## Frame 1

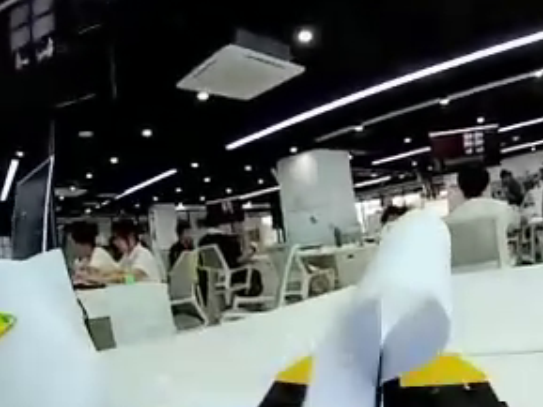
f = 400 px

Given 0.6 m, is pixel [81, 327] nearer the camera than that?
Yes
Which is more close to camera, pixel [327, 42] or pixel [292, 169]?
pixel [327, 42]
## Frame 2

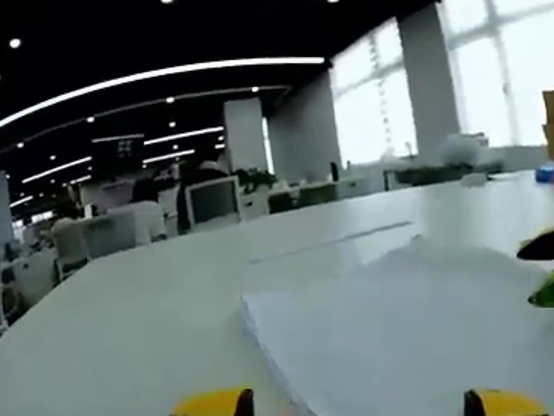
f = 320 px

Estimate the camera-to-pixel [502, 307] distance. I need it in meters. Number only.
0.17
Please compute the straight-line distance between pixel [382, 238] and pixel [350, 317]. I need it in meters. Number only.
0.27
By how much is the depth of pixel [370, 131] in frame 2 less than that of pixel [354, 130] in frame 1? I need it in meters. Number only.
1.20
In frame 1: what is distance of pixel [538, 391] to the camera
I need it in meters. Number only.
0.26
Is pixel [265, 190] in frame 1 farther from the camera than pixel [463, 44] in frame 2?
Yes
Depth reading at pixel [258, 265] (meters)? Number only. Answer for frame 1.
4.72
